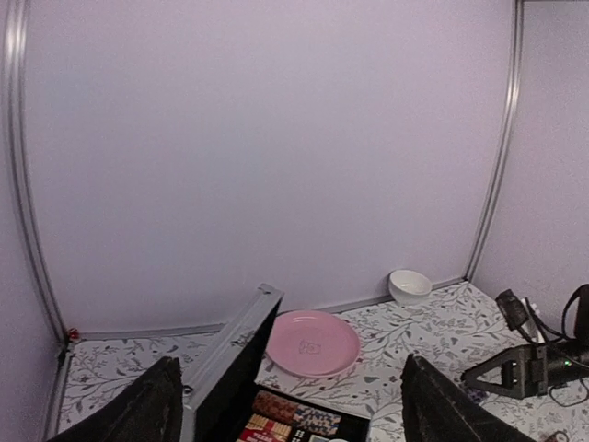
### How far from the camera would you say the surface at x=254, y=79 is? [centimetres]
51.6 centimetres.

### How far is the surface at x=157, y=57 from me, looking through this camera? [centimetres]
44.4 centimetres.

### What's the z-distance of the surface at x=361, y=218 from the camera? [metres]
0.706 metres.

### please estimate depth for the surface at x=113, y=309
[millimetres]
567 millimetres.

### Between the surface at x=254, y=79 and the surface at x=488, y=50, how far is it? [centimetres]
67.3 centimetres.

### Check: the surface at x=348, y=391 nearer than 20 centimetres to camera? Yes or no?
No.

